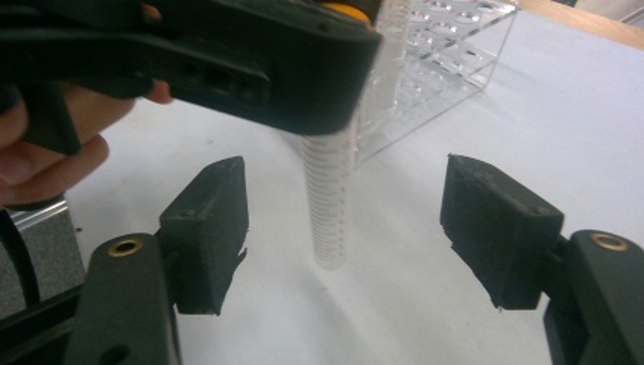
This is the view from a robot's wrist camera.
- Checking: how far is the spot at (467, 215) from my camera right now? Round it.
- That's 9 cm.
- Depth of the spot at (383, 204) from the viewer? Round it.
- The camera is 22 cm from the spot at (383, 204).
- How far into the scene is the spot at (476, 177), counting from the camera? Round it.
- The spot at (476, 177) sits about 9 cm away.
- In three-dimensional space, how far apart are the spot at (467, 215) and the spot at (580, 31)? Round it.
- About 39 cm, straight-line.
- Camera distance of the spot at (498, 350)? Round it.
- 16 cm, roughly.
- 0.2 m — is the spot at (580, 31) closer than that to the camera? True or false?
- false
